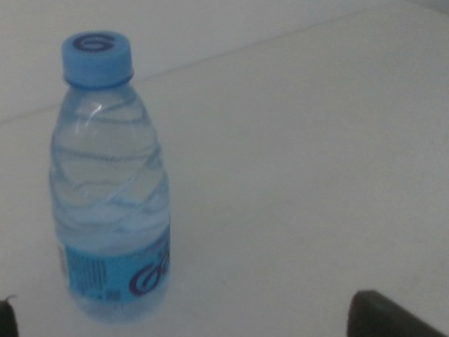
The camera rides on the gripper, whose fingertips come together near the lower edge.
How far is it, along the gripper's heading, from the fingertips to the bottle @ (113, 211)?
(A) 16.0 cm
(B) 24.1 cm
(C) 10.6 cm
A

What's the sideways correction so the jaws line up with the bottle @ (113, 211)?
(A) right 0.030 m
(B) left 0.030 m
B

